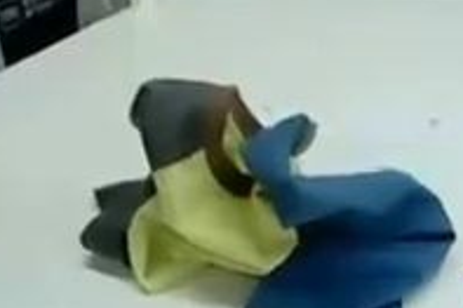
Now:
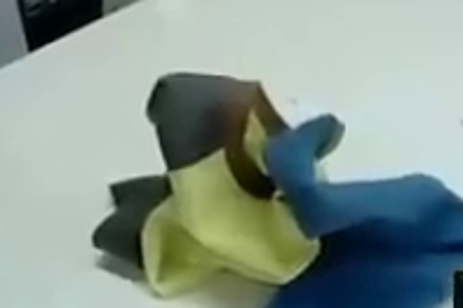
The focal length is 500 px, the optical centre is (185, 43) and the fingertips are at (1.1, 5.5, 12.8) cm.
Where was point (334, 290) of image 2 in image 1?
[313, 278]
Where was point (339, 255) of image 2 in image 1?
[315, 245]
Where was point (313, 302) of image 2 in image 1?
[293, 291]
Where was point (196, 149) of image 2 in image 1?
[178, 150]
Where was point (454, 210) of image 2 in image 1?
[423, 201]
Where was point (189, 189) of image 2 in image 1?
[172, 188]
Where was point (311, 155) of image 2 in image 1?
[287, 153]
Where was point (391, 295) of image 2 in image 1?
[366, 281]
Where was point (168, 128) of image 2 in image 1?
[151, 131]
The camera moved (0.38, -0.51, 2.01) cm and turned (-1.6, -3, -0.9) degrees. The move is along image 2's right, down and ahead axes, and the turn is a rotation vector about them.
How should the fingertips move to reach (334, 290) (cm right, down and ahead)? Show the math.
In image 1: (313, 278)
Lens distortion: too large to triangulate
Depth by eye ≈ 27.0 cm
Right of the camera ≈ 9.2 cm
Down from the camera ≈ 15.2 cm
Offset = (right, down, depth) − fingertips = (9.2, 15.2, 27.0) − (1.1, 5.5, 12.8) = (8.1, 9.7, 14.2) cm
If I closed now, would that point be between the fingertips? no
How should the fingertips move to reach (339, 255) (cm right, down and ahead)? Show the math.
In image 1: (315, 245)
Lens distortion: too large to triangulate
Depth by eye ≈ 28.5 cm
Right of the camera ≈ 9.7 cm
Down from the camera ≈ 13.4 cm
Offset = (right, down, depth) − fingertips = (9.7, 13.4, 28.5) − (1.1, 5.5, 12.8) = (8.6, 7.9, 15.7) cm
If I closed now, would that point be between the fingertips? no
